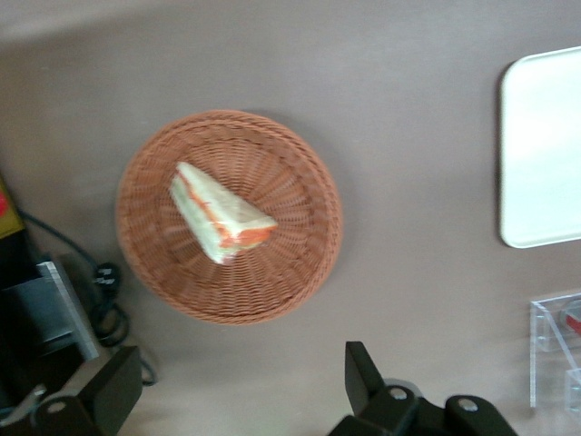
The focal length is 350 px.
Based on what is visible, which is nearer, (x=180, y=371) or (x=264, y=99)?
(x=264, y=99)

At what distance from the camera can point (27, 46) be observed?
445 millimetres

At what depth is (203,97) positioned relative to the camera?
46.3 cm

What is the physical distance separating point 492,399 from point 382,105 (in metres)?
0.525

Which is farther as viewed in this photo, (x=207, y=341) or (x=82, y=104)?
(x=207, y=341)

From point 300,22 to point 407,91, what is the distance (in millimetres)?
163

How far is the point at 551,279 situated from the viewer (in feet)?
1.769

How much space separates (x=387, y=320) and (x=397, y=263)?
0.096 metres

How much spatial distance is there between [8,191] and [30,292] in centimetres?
14.8

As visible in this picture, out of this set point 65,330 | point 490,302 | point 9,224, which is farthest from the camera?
point 490,302

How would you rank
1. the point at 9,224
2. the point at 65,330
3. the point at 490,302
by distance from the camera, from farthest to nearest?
the point at 490,302 → the point at 65,330 → the point at 9,224

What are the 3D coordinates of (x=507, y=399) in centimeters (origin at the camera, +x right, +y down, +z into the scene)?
(36.6, 30.2, 59.9)

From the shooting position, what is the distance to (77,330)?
459 mm

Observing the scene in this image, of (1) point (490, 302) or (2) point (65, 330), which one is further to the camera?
(1) point (490, 302)

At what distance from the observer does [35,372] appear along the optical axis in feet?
1.504

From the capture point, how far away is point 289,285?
19.56 inches

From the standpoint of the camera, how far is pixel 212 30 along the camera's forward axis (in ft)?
1.450

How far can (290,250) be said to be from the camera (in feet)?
1.657

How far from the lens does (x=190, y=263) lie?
1.652ft

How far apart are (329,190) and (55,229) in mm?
396

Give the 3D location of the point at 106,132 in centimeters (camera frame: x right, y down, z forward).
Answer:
(-25.2, -12.2, 47.3)

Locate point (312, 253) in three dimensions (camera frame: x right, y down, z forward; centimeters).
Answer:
(2.8, 4.3, 49.3)

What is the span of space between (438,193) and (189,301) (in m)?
0.381
